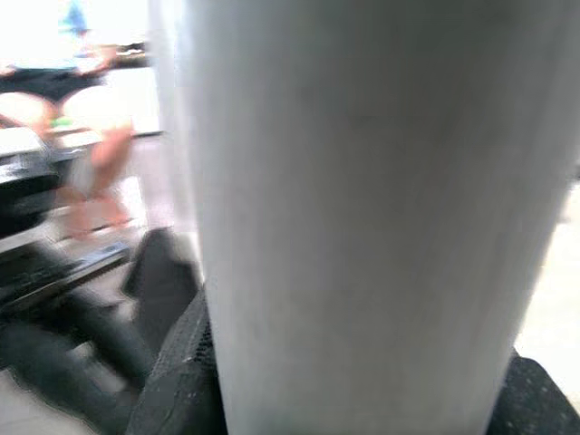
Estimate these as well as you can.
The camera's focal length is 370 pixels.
is the surface at 24,276 behind the leg @ 363,208 depth-wise
a) No
b) Yes
b
How far is the surface at 444,147 from me, looking through this camera?
a) 43 mm
b) 108 mm
c) 68 mm
d) 172 mm
a
Which is further into the scene, the surface at 194,320 or the surface at 217,39?
a) the surface at 217,39
b) the surface at 194,320
b
is the camera less than 99 mm away from the surface at 553,401
a) Yes
b) No
a
Camera distance of the surface at 76,291?
a) 63 mm
b) 36 mm
c) 186 mm
d) 108 mm
c
